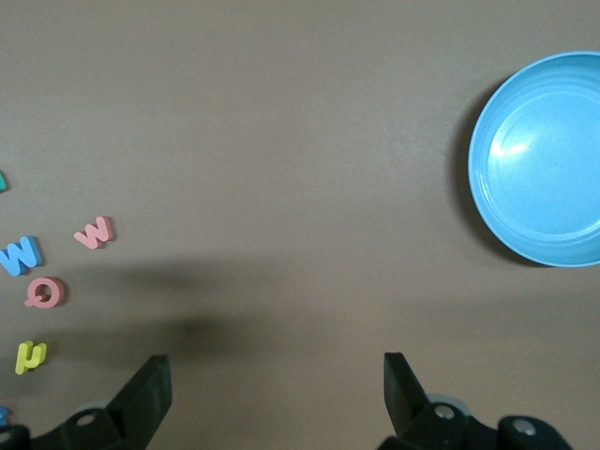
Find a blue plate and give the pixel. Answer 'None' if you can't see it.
x=548, y=159
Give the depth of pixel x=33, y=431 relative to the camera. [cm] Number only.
38.3
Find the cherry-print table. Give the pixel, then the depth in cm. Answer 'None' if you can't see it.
None
